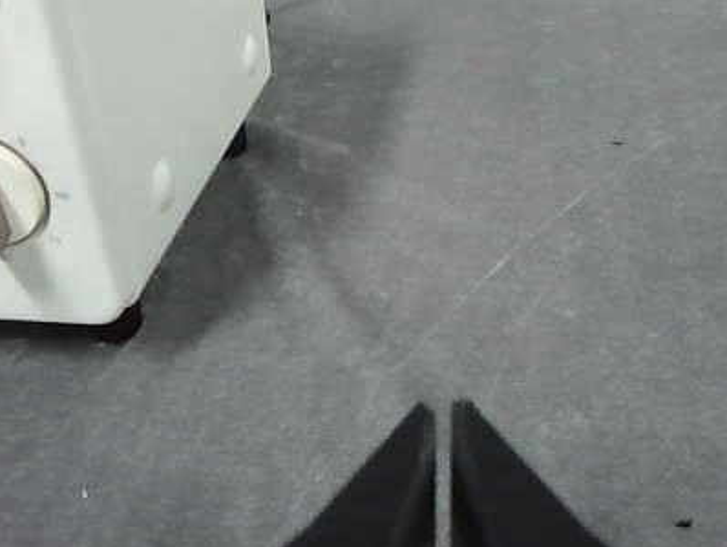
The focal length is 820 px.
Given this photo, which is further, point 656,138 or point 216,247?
point 656,138

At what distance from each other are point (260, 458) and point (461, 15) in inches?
16.43

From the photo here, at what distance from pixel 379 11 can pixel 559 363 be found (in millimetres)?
381

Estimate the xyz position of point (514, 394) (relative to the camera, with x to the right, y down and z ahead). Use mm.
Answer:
(52, 42, 285)

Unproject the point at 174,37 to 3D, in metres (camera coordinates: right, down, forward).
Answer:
(-0.067, -0.085, 0.299)

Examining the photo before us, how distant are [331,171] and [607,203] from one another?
0.136 meters

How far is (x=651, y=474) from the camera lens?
255 mm

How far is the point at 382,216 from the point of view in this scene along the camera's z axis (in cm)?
37.8

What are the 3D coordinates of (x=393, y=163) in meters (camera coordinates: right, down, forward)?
(0.015, -0.056, 0.418)

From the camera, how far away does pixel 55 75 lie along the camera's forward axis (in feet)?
0.755

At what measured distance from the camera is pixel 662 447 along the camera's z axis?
0.264 metres

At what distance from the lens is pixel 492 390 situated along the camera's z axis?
28.7 cm

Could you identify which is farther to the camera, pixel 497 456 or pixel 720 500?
pixel 720 500

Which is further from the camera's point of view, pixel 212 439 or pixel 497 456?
pixel 212 439

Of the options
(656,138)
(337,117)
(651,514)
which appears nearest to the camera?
(651,514)

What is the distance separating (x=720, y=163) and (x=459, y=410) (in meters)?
0.345

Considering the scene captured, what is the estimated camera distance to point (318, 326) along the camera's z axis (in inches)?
12.52

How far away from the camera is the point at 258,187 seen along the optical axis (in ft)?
1.315

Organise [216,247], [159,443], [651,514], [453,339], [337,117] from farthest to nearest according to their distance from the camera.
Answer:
1. [337,117]
2. [216,247]
3. [453,339]
4. [159,443]
5. [651,514]

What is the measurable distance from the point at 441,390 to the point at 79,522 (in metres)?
0.119

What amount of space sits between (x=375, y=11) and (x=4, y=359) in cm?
38.8

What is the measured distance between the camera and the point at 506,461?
0.100m

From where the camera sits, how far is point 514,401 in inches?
11.13
